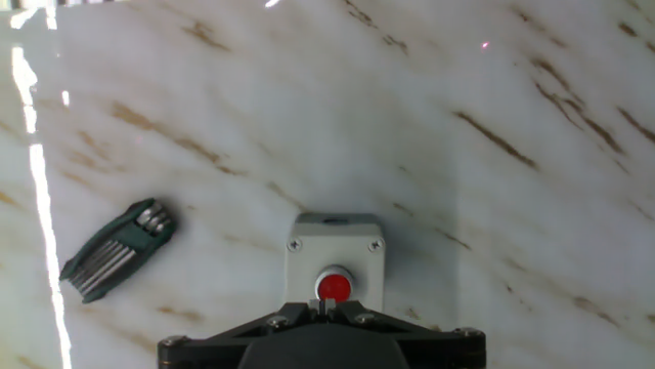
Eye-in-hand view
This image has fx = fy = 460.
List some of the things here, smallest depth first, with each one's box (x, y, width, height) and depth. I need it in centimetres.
- gray box with red button: [285, 213, 101, 98]; 33.9 cm
- green folding hex key set: [60, 199, 117, 104]; 40.5 cm

